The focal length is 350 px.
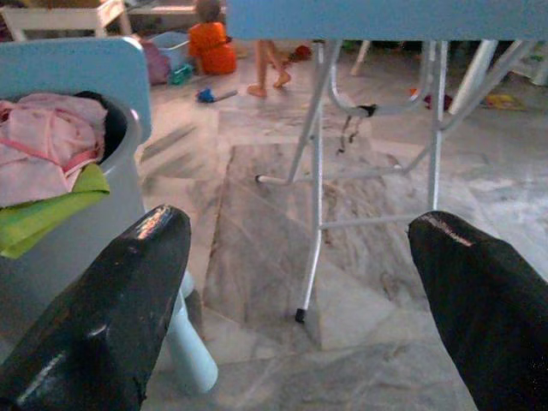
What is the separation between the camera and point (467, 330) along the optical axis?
0.074 metres

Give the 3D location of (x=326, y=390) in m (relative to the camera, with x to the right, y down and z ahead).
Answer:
(0.110, 0.408, 0.744)

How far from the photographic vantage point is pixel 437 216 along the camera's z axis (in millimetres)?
93

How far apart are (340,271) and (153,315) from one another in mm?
935

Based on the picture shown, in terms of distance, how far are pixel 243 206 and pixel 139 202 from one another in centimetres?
71.2

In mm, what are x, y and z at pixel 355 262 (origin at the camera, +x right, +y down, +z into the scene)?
(230, 174, 992)

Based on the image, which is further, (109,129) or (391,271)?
(391,271)

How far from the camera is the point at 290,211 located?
1.143 m

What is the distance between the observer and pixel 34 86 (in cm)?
52.9

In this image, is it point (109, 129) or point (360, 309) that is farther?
point (360, 309)

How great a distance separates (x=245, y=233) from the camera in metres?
1.066

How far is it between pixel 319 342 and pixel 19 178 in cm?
71.3

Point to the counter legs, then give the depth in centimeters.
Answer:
[318,219], 90.0 centimeters

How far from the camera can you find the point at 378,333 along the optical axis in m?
0.843

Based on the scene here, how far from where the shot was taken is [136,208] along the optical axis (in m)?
0.439

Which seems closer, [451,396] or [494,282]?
[494,282]

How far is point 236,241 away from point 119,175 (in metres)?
0.685

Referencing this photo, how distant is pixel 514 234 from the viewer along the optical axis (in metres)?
1.081
